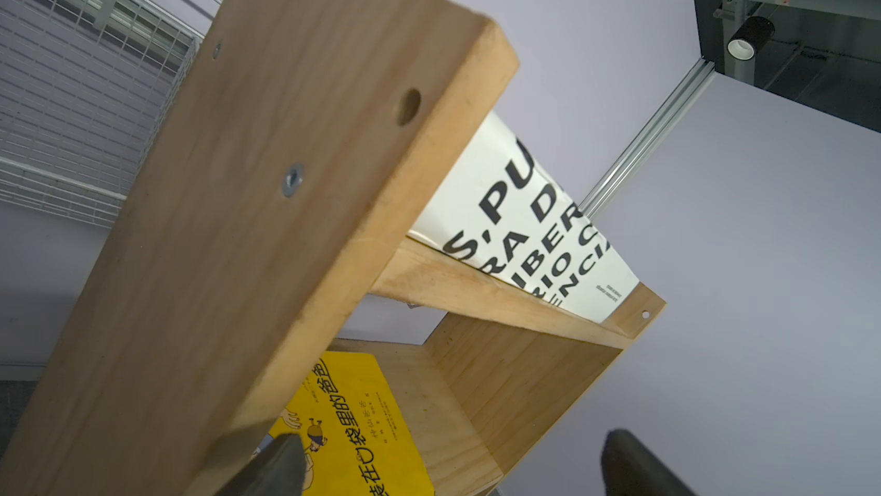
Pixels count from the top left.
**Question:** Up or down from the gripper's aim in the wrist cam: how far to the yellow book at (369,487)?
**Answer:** down 174 mm

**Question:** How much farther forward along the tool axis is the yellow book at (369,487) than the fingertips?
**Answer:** around 100 mm

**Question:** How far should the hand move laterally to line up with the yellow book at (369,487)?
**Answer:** left 56 mm

